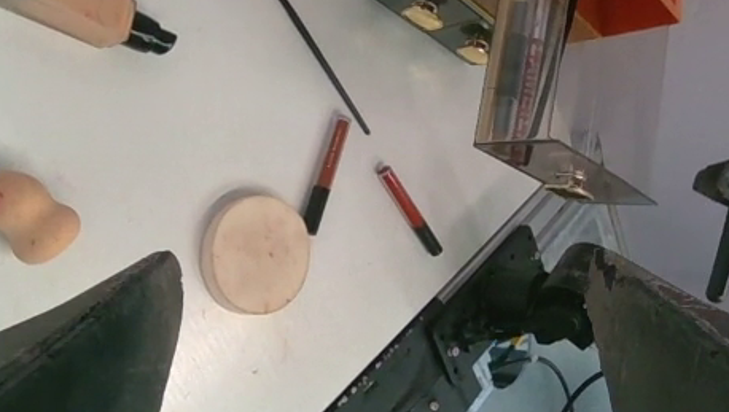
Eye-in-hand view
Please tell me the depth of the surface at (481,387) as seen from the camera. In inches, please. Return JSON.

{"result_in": 27.6}

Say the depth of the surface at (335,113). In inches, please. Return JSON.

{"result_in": 22.6}

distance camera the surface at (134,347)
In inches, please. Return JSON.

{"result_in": 4.8}

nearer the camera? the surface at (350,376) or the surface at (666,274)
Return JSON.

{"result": "surface at (350,376)"}

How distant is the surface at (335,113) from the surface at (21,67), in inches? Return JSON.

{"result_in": 9.7}

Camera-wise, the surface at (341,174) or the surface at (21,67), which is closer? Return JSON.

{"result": "surface at (21,67)"}

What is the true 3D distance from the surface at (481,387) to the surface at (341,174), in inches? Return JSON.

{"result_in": 11.1}

